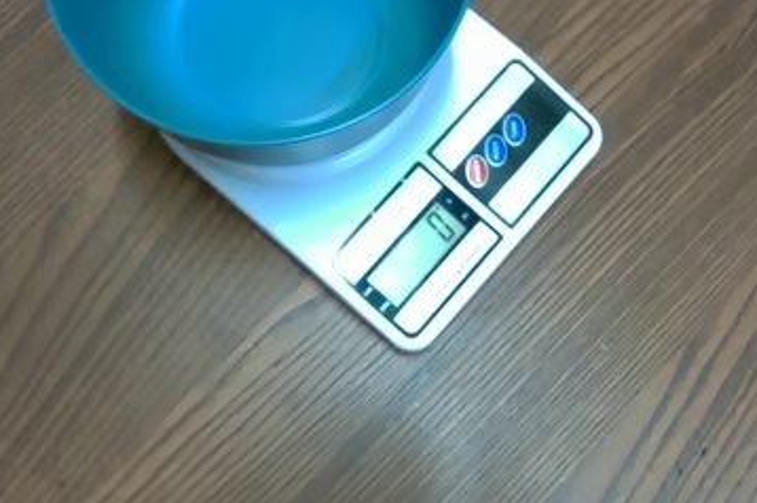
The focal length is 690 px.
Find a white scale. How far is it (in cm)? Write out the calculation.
Position in the image: (402, 218)
Edge pixels: (290, 252), (490, 25)
Size in the image = √((490 − 290)² + (252 − 25)²) = 303 px
Actual size ≈ 15.2 cm
Distance from the camera = focal length × actual size / size in the image = 690 × 15.2 / 303 = 34.6 cm
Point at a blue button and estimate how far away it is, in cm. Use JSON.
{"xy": [514, 125], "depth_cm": 34.0}
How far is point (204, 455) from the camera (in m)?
0.335
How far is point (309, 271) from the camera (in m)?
0.342
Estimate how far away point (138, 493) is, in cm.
33.2
